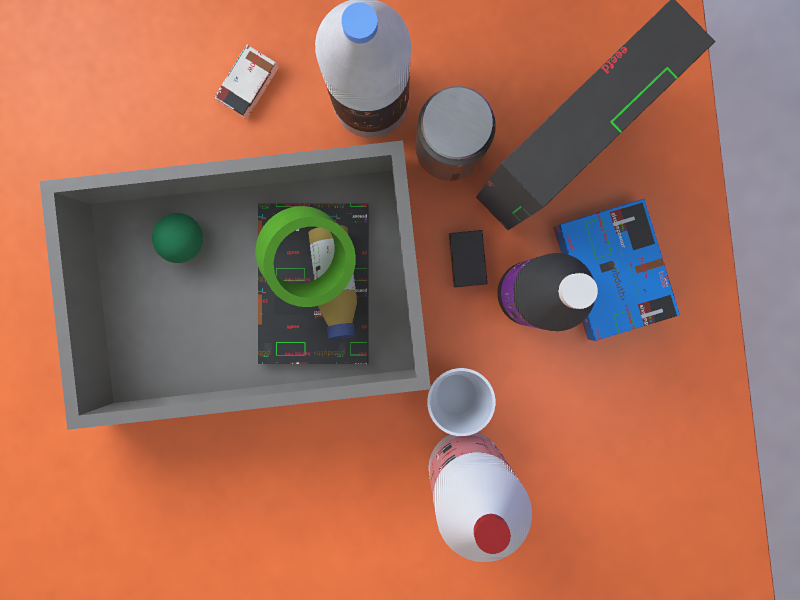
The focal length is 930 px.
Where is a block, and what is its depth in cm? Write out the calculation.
Location: (468, 258)
Edge pixels: (465, 231), (470, 285)
Size in the image = √((470 − 465)² + (285 − 231)²) = 54 px
Actual size ≈ 6.2 cm
Depth = focal length × actual size / size in the image = 930 × 6.2 / 54 = 106.8 cm
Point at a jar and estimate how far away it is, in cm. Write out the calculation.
Location: (454, 132)
Edge pixels: (419, 116), (487, 150)
Size in the image = √((487 − 419)² + (150 − 116)²) = 76 px
Actual size ≈ 7.6 cm
Depth = focal length × actual size / size in the image = 930 × 7.6 / 76 = 93.0 cm
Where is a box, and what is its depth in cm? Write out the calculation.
Location: (246, 82)
Edge pixels: (230, 108), (262, 55)
Size in the image = √((262 − 230)² + (108 − 55)²) = 62 px
Actual size ≈ 7.1 cm
Depth = focal length × actual size / size in the image = 930 × 7.1 / 62 = 106.5 cm
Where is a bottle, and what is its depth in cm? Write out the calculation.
Location: (478, 498)
Edge pixels: (434, 504), (524, 488)
Size in the image = √((524 − 434)² + (504 − 488)²) = 91 px
Actual size ≈ 8.4 cm
Depth = focal length × actual size / size in the image = 930 × 8.4 / 91 = 85.8 cm
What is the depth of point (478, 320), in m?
1.082
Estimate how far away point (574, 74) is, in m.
1.082
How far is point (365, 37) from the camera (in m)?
0.772
